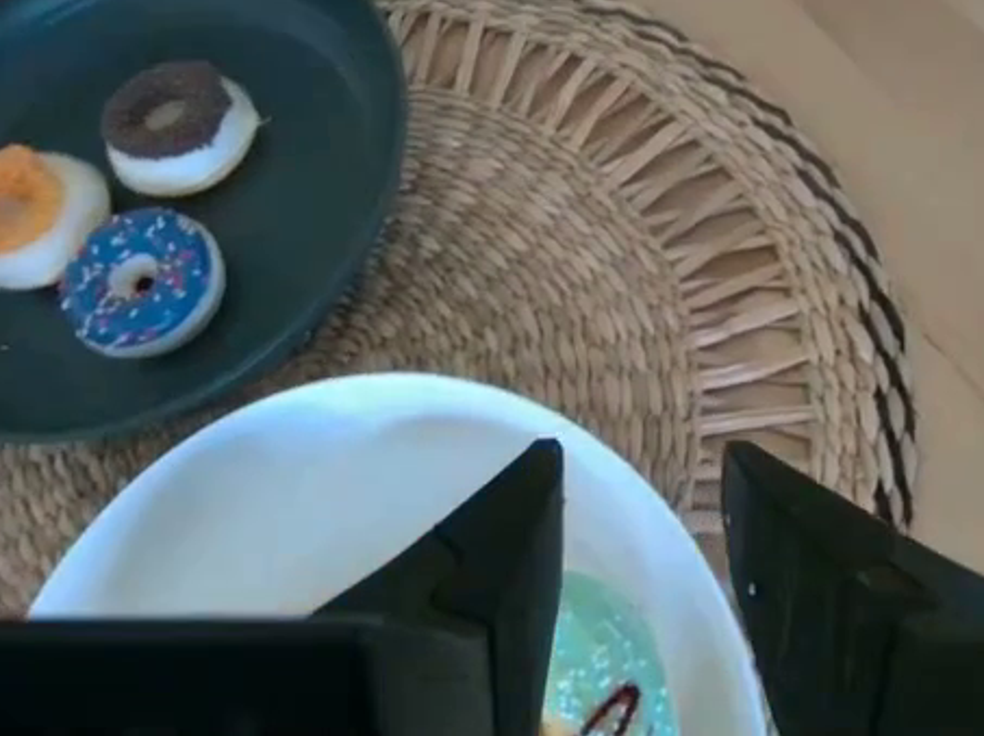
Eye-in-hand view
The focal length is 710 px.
### If the end effector should aim straight at the white plate near (309, 485), what in-plane move is needed?
0.093 metres left and 0.053 metres down

### If the end effector should aim straight at the dark plate near (14, 79), what in-plane move is needed?
0.228 metres left and 0.061 metres up

### If the end effector should aim straight at the donut near (144, 276), what in-plane move is needed?
0.154 metres left and 0.000 metres up

### remaining fingertip advance to the donut near (144, 276)?
0.123 metres

